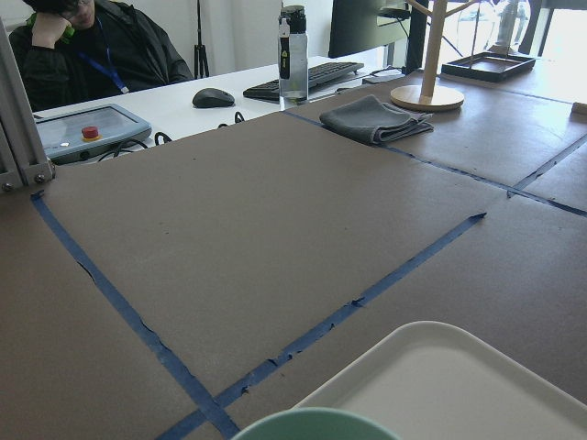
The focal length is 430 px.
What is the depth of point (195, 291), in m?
0.333
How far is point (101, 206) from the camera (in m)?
0.451
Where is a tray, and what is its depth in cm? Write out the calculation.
Location: (486, 66)
Edge pixels: (450, 62), (524, 70)
Size in the image = √((524 − 450)² + (70 − 62)²) = 74 px
Real size ≈ 16.2 cm
Distance from the camera = focal length × real size ÷ size in the image = 430 × 16.2 ÷ 74 = 94.1 cm
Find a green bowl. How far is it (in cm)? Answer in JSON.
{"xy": [300, 423], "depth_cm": 17.8}
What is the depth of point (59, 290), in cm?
33.7
